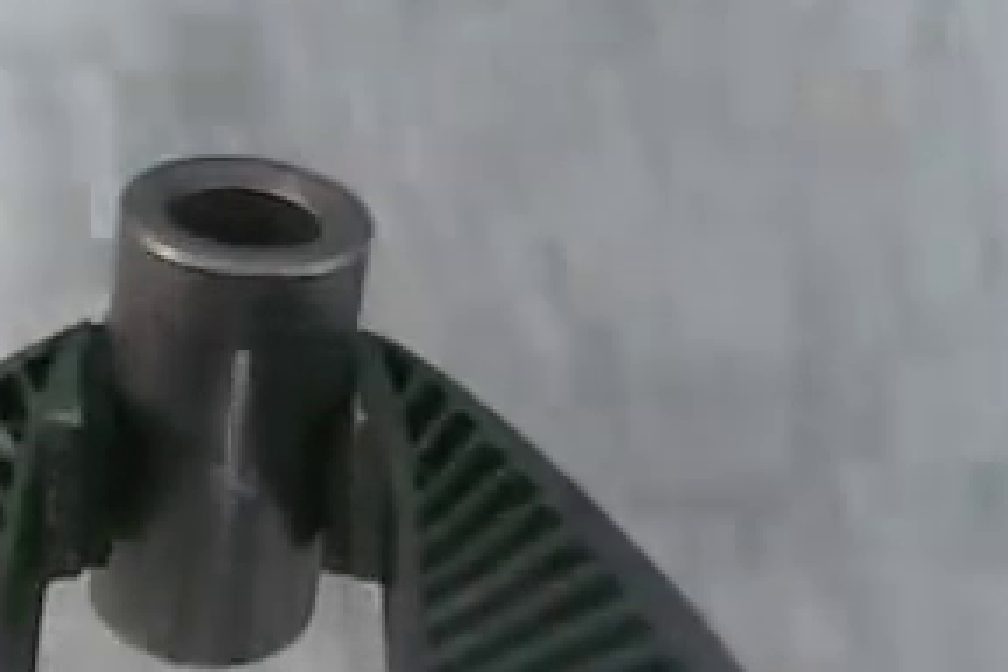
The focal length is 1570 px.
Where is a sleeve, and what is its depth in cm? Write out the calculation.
Position in the image: (236, 337)
Opposite edges: (219, 667), (245, 160)
Span in pixels = √((245 - 219)² + (667 - 160)²) = 508 px
Physical span ≈ 3.9 cm
Distance = focal length · physical span / span in pixels = 1570 · 3.9 / 508 = 12.1 cm
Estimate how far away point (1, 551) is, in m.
0.100
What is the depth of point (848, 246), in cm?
15.8
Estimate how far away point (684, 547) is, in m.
0.155
